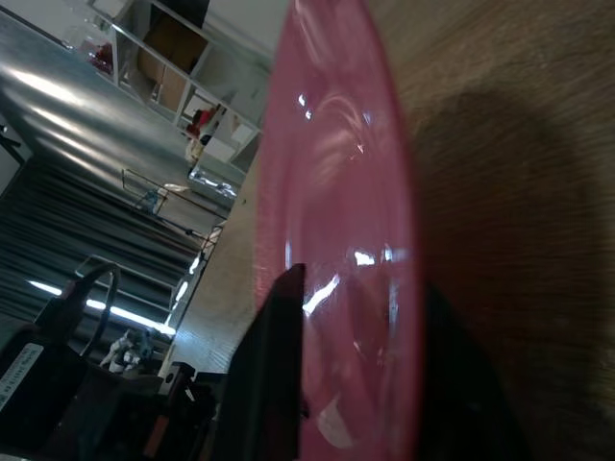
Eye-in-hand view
The spot at pixel (538, 390) closer than the spot at pixel (318, 157)?
(A) No
(B) Yes
(B) Yes
Looking at this photo, what's the depth of the spot at pixel (459, 368)?
(A) 6 in
(B) 3 in
(B) 3 in
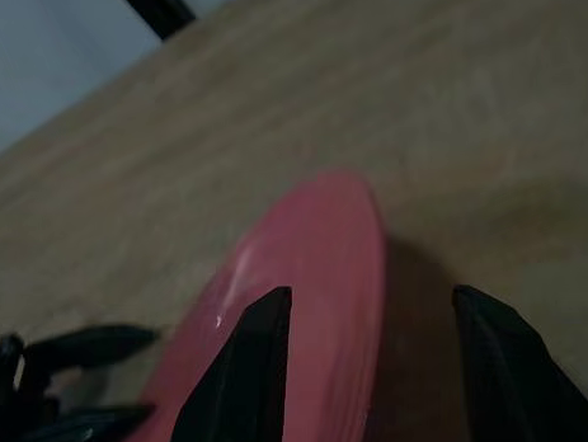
The spot at pixel (404, 173) closer than the spot at pixel (507, 178)?
(A) No
(B) Yes
(A) No
Looking at this photo, what's the depth of the spot at pixel (400, 163)?
(A) 10 in
(B) 19 in
(A) 10 in
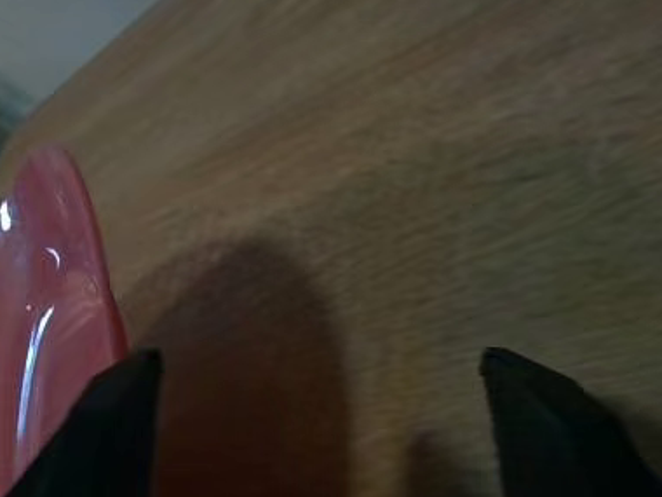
The spot at pixel (140, 449) closer than the spot at pixel (405, 361)?
(A) Yes
(B) No
(A) Yes
Looking at this photo, what's the depth of the spot at pixel (446, 279)?
(A) 15 in
(B) 7 in
(B) 7 in
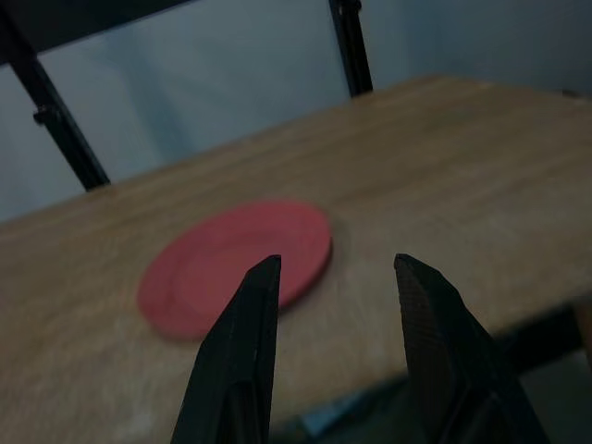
The spot at pixel (350, 32) closer than the spot at pixel (487, 169)?
(A) Yes
(B) No
(B) No
Looking at this photo, what's the depth of the spot at pixel (297, 388)?
(A) 4 in
(B) 5 in
(C) 8 in
(C) 8 in
